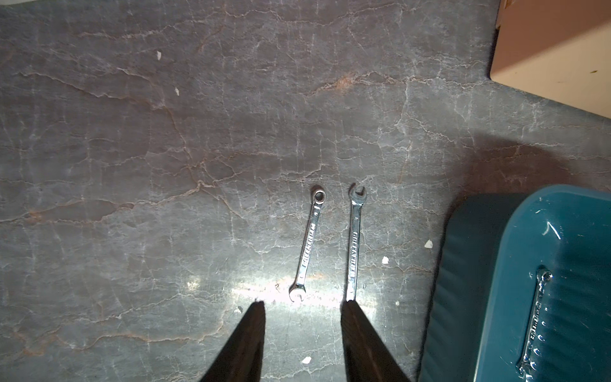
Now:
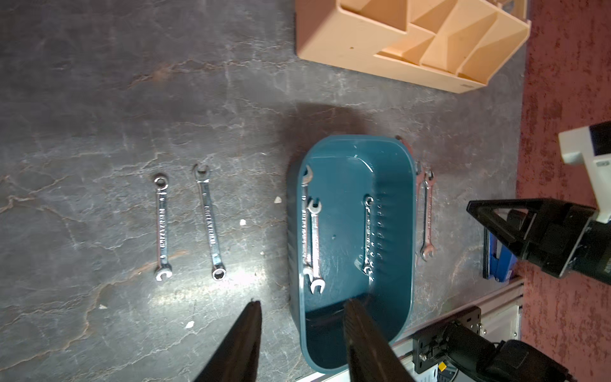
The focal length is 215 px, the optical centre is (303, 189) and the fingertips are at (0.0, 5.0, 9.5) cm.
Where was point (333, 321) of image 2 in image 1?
out of view
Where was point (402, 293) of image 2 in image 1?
out of view
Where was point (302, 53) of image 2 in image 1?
[501, 75]
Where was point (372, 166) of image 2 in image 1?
[560, 230]
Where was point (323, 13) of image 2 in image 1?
[579, 28]
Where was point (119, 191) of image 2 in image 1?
[280, 196]
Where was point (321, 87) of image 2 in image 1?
[508, 118]
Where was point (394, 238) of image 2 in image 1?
[583, 340]
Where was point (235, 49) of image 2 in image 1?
[421, 65]
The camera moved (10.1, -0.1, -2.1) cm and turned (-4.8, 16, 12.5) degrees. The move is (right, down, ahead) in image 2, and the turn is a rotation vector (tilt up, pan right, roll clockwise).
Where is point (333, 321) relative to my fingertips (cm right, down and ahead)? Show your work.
Same point in image 1: out of view, so can't triangulate
Estimated depth ≈ 30.2 cm
Right of the camera ≈ 4.2 cm
Down from the camera ≈ 17.5 cm
Offset = (right, down, depth) - fingertips = (4.2, 17.5, 30.2) - (0.0, 5.0, 9.5) = (4.2, 12.5, 20.7) cm
Is that point where the fingertips would close? no
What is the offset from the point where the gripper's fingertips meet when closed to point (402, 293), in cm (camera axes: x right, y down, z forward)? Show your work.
Same point in image 1: out of view, so can't triangulate
Estimated depth ≈ 29.8 cm
Right of the camera ≈ 13.7 cm
Down from the camera ≈ 13.7 cm
Offset = (right, down, depth) - fingertips = (13.7, 13.7, 29.8) - (0.0, 5.0, 9.5) = (13.7, 8.7, 20.3) cm
Is that point where the fingertips would close? no
